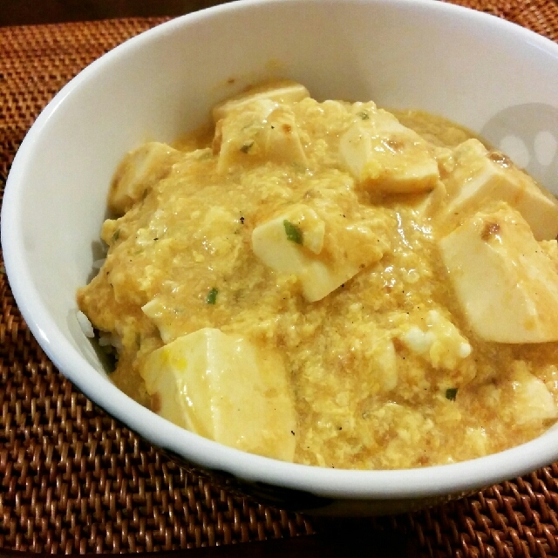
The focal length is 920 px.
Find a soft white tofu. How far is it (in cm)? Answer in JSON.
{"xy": [224, 392], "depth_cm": 19.4}
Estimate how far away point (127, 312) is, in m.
0.22
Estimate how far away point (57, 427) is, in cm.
22.9
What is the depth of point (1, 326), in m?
0.25
